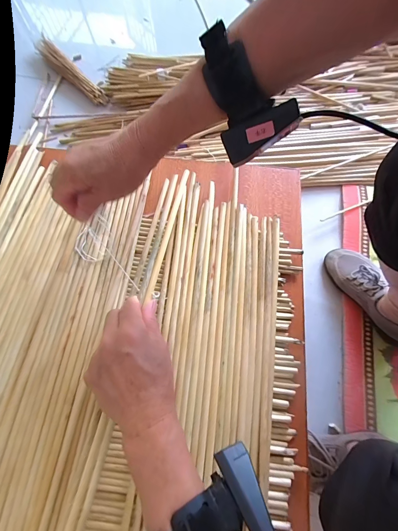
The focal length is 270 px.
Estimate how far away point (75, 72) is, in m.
0.764
